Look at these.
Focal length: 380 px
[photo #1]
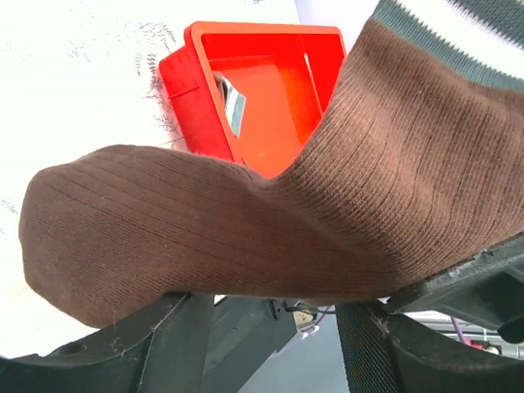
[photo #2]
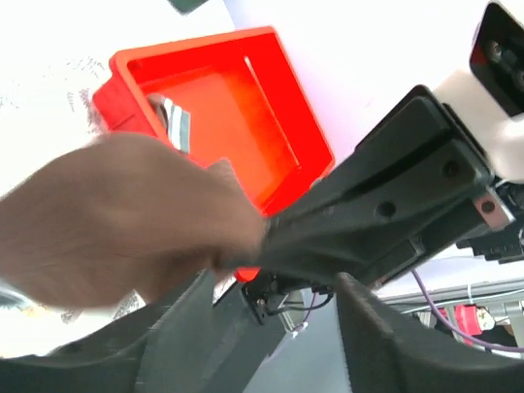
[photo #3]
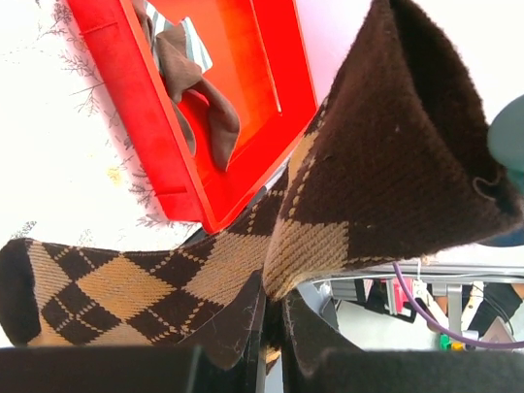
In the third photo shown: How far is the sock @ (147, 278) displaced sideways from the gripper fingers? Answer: Looks like 58 millimetres left.
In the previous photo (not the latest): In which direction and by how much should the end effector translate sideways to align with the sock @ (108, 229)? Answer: It's 66 millimetres left.
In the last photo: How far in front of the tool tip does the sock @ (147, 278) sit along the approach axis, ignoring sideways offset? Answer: The sock @ (147, 278): 16 millimetres.
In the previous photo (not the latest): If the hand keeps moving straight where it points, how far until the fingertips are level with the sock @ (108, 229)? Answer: The sock @ (108, 229): 16 millimetres.
